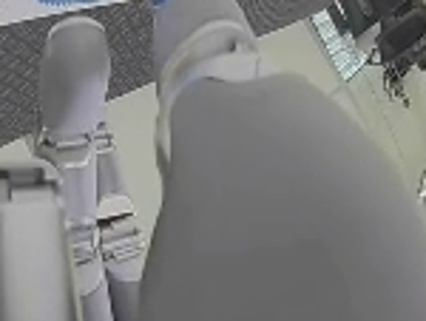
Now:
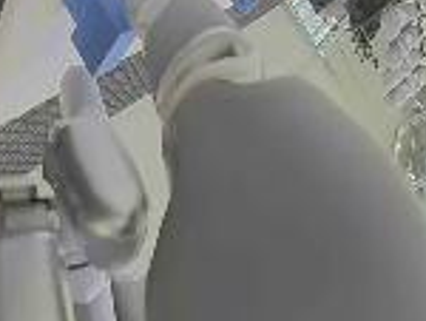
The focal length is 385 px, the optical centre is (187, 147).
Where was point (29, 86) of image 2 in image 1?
out of view
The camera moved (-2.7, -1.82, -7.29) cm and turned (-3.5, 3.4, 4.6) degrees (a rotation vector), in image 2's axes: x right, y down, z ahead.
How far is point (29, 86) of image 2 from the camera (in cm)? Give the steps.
Same point in image 1: out of view, so can't triangulate
Depth ≈ 16.8 cm
